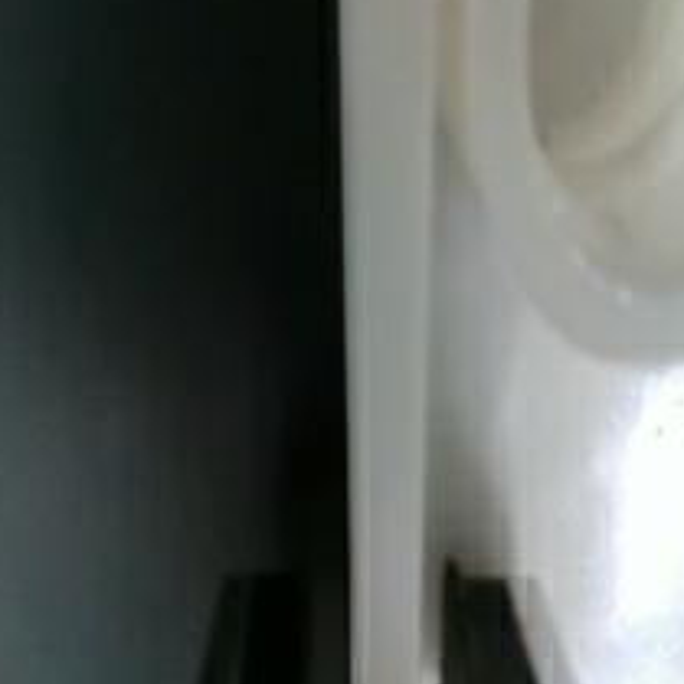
### Please tell me the depth of the surface at (283, 129) as seen from the camera.
71 mm

### Please tell me the depth of the surface at (191, 204) as seen from the camera.
74 mm

### Please tell me the depth of the surface at (220, 325) as seen from the camera.
78 mm

